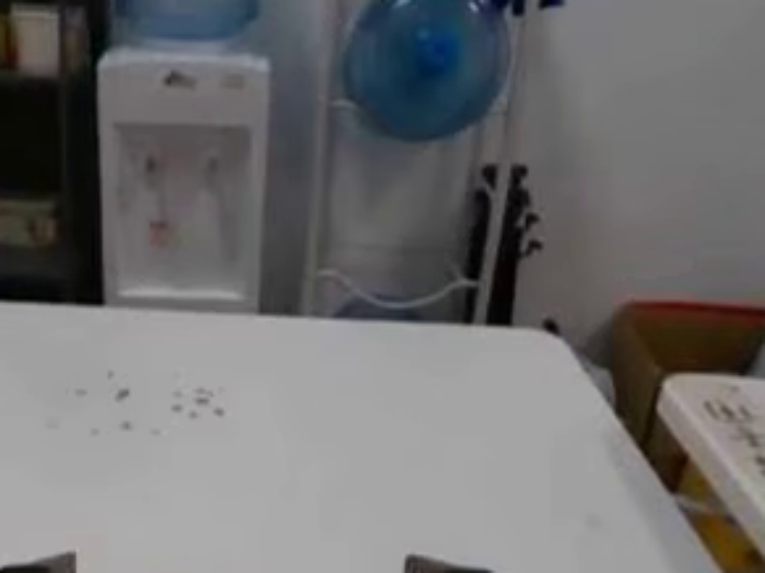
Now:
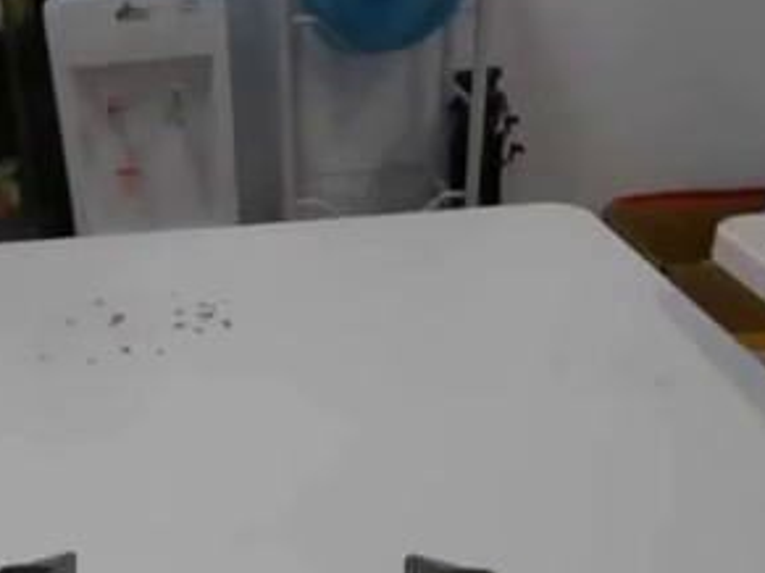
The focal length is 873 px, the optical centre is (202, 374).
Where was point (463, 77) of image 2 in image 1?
[489, 171]
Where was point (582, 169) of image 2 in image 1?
[597, 270]
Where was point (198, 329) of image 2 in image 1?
[193, 414]
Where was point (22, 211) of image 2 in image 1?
[56, 247]
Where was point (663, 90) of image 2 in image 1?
[683, 205]
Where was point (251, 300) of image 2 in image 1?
[244, 392]
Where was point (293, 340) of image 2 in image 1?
[275, 436]
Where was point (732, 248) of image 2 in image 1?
[671, 405]
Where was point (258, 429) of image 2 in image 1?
[231, 518]
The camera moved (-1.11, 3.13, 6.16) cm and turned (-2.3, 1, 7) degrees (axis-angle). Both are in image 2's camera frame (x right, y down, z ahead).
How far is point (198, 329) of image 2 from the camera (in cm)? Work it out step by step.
Match in image 1: (193, 414)
Lens distortion: small
Without the rotation = (193, 414) rotated by (2.3, -1, -7) degrees = (181, 381)
Disparity in y = 381 − 329 = 52 px
Pixels from centre = 381 − 374 = 7 px
Depth = (focal length × move down − pixels from centre × move ahead) ÷ disparity = (873 × 3.13 − 7 × 6.16) ÷ 52 = (2732.49 − 43.12) ÷ 52 = 2689.37 ÷ 52 = 51.7 cm
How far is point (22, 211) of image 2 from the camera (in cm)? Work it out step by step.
Match in image 1: (56, 247)
Lens distortion: small
Without the rotation = (56, 247) rotated by (2.3, -1, -7) degrees = (23, 231)
Disparity in y = 231 − 211 = 20 px
Pixels from centre = 231 − 374 = -143 px
Depth = (focal length × move down − pixels from centre × move ahead) ÷ disparity = (873 × 3.13 − (-143) × 6.16) ÷ 20 = (2732.49 − (-880.88)) ÷ 20 = 3613.37 ÷ 20 = 180.7 cm
